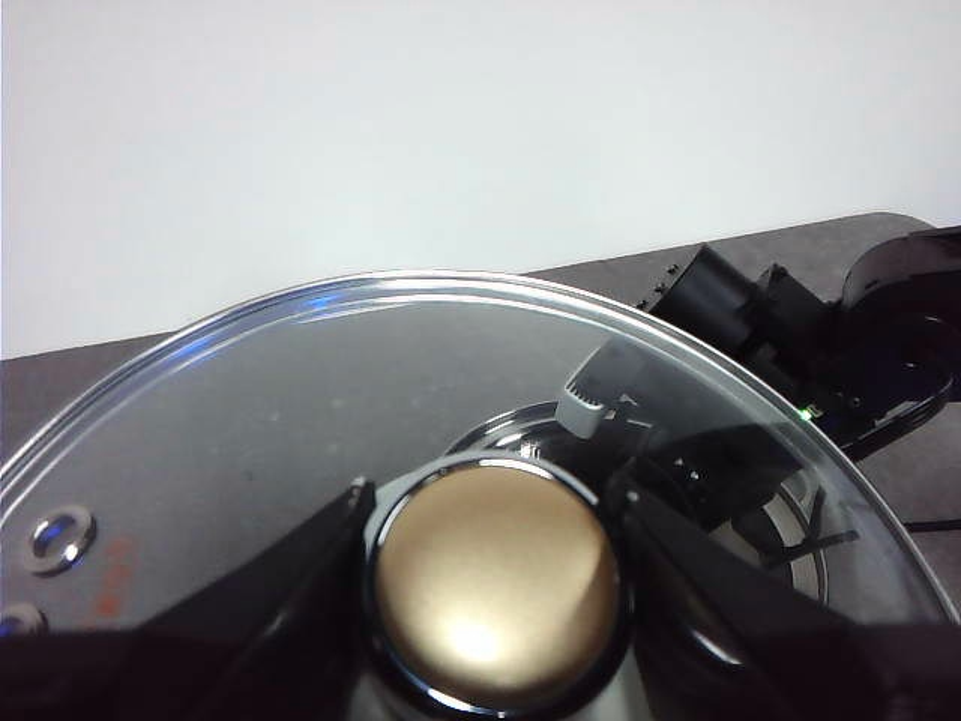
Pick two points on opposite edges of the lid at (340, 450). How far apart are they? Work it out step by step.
True span ≈ 21.7 cm
Edge pixels: (17, 454), (831, 445)
Span in pixels = √((831 - 17)² + (454 - 445)²) = 814 px
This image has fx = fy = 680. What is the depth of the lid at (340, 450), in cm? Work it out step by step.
Distance = focal length · true span / span in pixels = 680 · 21.7 / 814 = 18.1 cm
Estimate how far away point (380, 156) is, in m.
0.795
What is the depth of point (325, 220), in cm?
81.8
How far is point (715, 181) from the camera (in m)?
0.955
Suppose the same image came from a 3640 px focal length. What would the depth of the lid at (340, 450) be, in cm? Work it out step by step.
Distance = focal length · true span / span in pixels = 3640 · 21.7 / 814 = 97.0 cm
